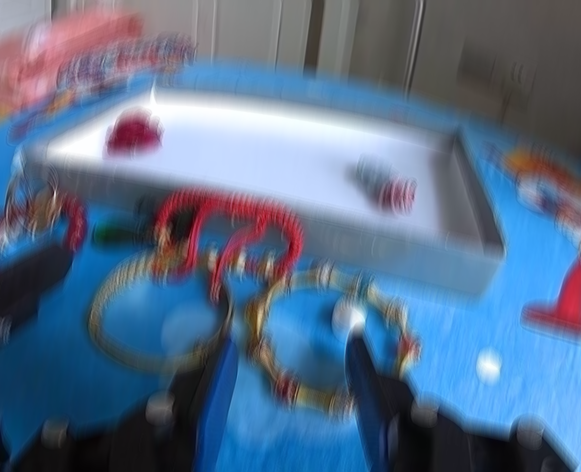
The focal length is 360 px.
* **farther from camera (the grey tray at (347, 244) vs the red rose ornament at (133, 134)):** the red rose ornament
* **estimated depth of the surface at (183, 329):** 13.6 cm
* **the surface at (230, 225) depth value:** 16.5 cm
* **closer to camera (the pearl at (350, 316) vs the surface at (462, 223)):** the pearl at (350, 316)
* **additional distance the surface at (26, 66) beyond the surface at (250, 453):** 69.4 cm
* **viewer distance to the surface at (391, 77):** 79.2 cm
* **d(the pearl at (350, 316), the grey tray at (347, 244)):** 3.5 cm
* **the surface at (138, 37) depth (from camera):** 110.8 cm
